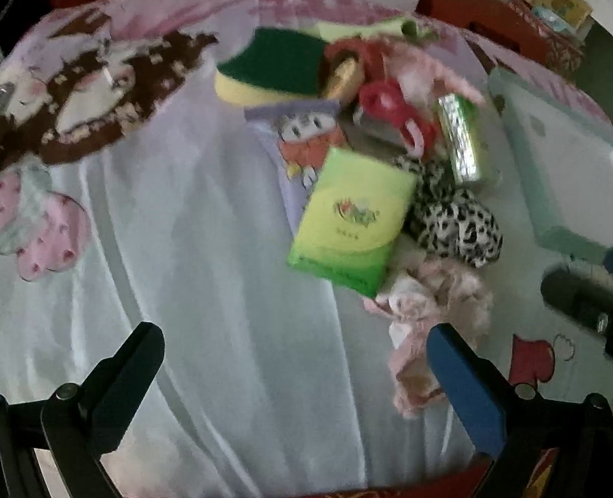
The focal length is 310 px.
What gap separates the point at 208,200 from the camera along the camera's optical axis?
0.575ft

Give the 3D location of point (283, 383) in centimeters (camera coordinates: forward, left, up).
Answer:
(14.0, 1.0, -6.5)

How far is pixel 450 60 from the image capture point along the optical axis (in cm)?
30.9

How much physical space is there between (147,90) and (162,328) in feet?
0.639

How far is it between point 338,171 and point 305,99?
79 millimetres

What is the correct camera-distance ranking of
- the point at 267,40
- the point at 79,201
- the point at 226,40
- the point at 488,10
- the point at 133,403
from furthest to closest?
the point at 488,10 → the point at 226,40 → the point at 267,40 → the point at 79,201 → the point at 133,403

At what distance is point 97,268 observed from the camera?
0.487ft

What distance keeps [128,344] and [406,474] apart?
0.148 m

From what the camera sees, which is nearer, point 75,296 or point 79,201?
point 75,296

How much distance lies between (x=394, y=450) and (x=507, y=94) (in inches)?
13.28

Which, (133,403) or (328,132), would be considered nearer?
(133,403)

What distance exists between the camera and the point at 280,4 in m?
0.310

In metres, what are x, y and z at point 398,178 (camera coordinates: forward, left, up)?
(0.141, -0.044, 0.033)

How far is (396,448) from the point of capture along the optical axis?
13.2 cm

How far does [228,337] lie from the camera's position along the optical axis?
14.6cm

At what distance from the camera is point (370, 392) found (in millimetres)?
144

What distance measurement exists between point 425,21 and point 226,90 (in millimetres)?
382

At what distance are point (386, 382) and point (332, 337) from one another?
3.8cm

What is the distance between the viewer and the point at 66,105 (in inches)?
7.62

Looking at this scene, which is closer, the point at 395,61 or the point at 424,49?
the point at 395,61

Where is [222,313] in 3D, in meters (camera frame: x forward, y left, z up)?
(0.151, 0.042, -0.032)

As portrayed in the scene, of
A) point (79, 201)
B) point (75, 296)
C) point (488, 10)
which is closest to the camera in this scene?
point (75, 296)

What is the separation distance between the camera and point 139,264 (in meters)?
0.154
